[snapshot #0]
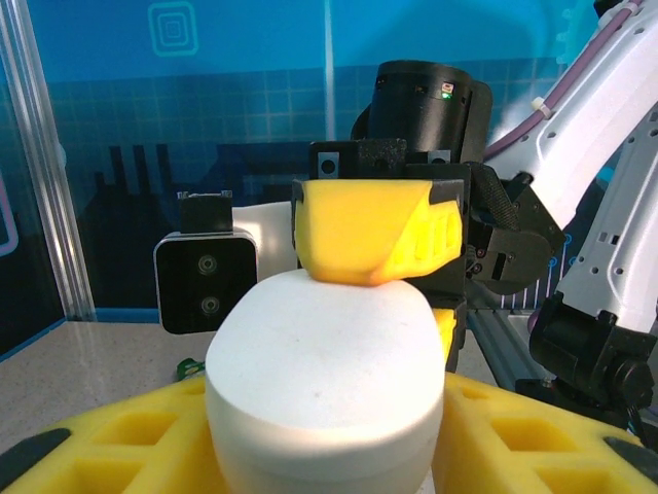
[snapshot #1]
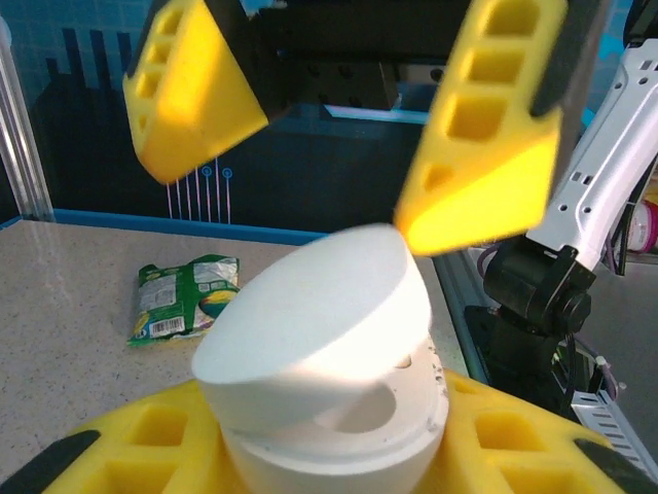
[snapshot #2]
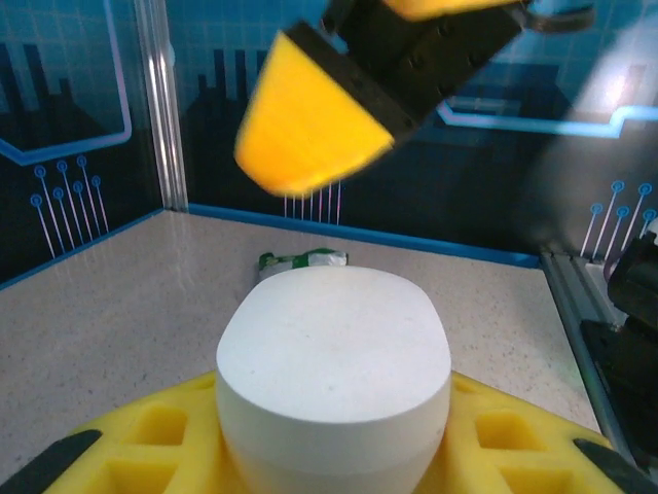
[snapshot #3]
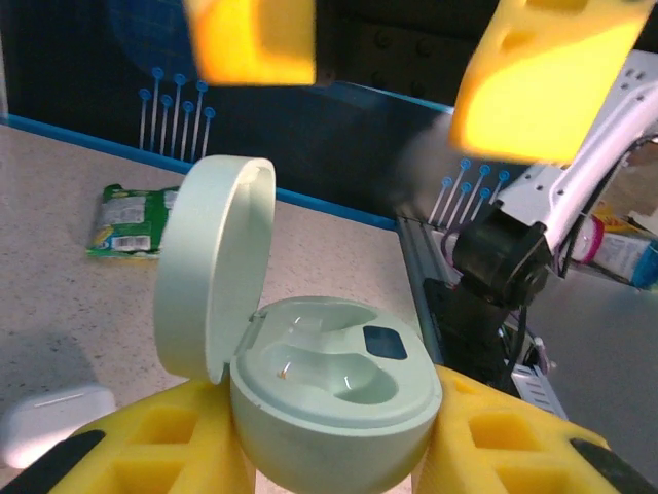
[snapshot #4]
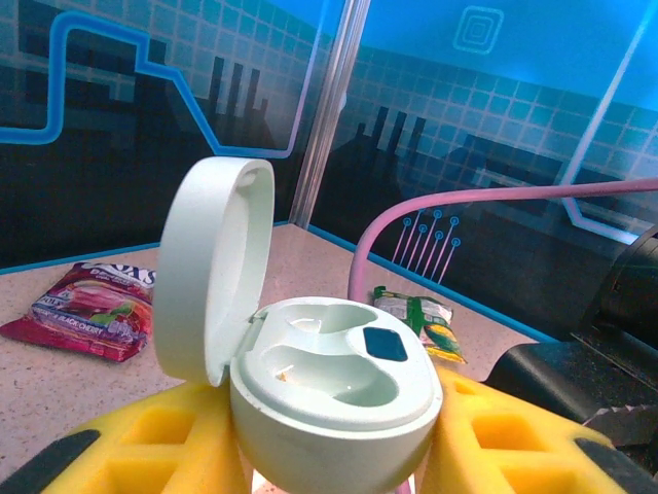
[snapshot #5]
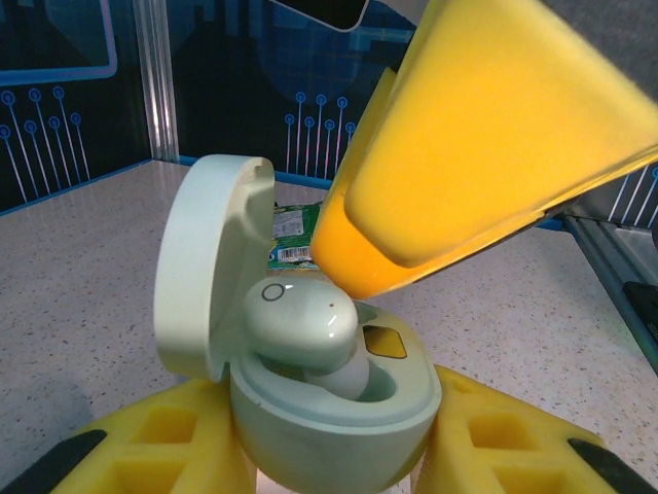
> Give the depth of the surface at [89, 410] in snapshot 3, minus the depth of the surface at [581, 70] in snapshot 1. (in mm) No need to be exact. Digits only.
174
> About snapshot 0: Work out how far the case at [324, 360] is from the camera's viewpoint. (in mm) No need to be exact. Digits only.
61
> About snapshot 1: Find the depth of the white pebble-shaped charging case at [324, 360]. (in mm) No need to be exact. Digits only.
53
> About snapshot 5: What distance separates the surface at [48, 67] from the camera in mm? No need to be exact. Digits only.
546
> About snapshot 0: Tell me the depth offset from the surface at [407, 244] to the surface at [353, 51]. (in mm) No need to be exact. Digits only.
510
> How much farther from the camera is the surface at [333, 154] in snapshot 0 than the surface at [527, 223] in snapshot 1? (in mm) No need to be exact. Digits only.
71
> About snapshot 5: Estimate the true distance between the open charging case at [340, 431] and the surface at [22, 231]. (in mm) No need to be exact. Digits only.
537
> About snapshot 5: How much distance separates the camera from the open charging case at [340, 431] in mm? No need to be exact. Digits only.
57
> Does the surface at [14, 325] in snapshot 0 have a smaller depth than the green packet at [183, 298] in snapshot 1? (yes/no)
No
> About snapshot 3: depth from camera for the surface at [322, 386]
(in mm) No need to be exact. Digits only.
69
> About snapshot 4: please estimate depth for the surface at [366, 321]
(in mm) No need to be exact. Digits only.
102
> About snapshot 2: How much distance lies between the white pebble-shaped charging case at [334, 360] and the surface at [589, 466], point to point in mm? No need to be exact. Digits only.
37
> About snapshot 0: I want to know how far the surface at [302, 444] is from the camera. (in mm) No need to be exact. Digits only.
52
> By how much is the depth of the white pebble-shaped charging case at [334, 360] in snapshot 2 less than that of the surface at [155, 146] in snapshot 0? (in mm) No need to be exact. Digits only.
620
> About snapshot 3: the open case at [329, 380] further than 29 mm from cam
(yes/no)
Yes
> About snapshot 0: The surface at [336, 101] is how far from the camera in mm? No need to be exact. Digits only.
626
